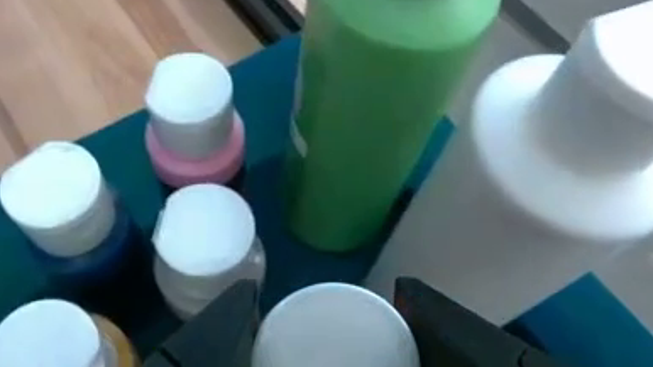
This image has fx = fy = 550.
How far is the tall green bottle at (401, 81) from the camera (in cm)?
15.8
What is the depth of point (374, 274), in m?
0.220
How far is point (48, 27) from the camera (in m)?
0.300
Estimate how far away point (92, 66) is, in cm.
29.1
